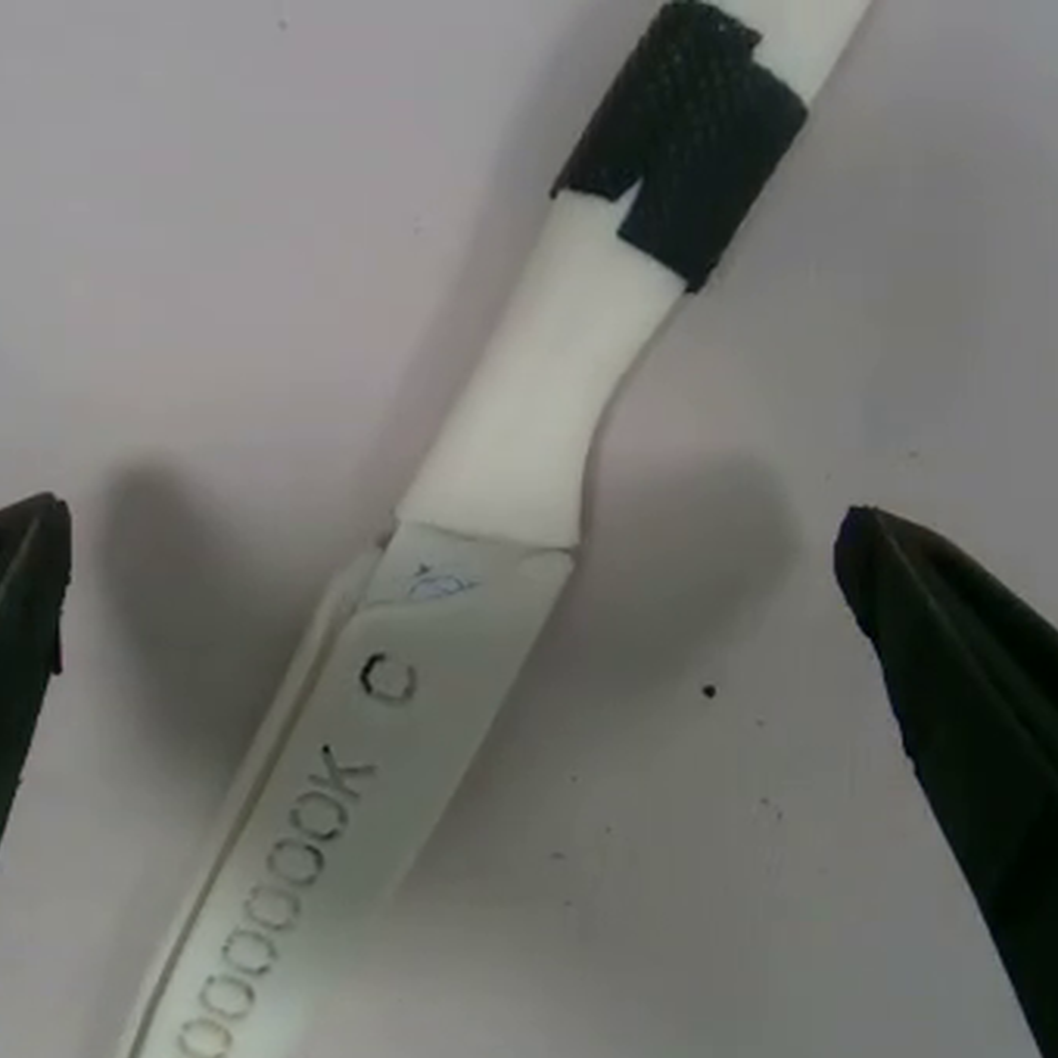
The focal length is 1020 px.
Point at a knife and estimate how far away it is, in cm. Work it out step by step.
Location: (440, 602)
Endpoints: (405, 497), (563, 583)
Size in the image = √((563 - 405)² + (583 - 497)²) = 180 px
True size ≈ 2.8 cm
Depth = focal length · true size / size in the image = 1020 · 2.8 / 180 = 15.9 cm
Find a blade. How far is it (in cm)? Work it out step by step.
Location: (406, 670)
Endpoints: (245, 770), (411, 856)
Size in the image = √((411 - 245)² + (856 - 770)²) = 187 px
True size ≈ 2.9 cm
Depth = focal length · true size / size in the image = 1020 · 2.9 / 187 = 15.8 cm
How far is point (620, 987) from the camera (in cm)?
16.4
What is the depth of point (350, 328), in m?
0.16
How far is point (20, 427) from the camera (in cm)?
16.2
